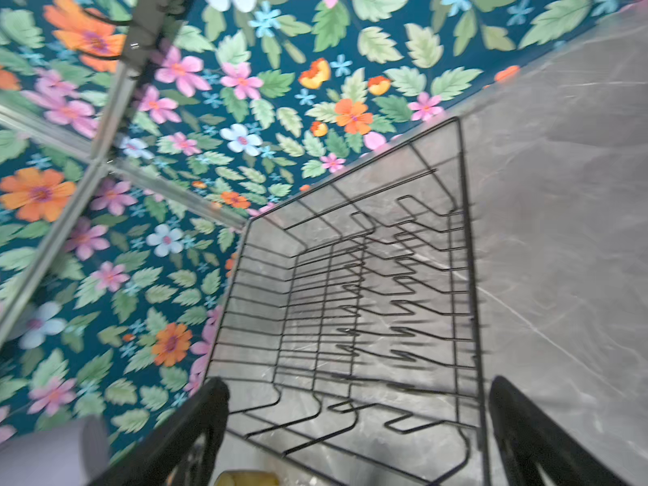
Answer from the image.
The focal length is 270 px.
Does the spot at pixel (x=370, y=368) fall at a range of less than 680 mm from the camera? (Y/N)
Y

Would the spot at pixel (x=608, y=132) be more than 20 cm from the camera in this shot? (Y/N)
Y

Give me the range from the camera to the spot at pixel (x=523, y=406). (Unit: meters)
Approximately 0.072 m.

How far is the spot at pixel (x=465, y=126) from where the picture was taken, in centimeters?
I'd say 40.0 cm.

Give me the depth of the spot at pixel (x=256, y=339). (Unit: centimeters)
It's 63.1 cm away.

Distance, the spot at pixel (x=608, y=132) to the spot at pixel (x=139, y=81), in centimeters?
74.3 cm or so.

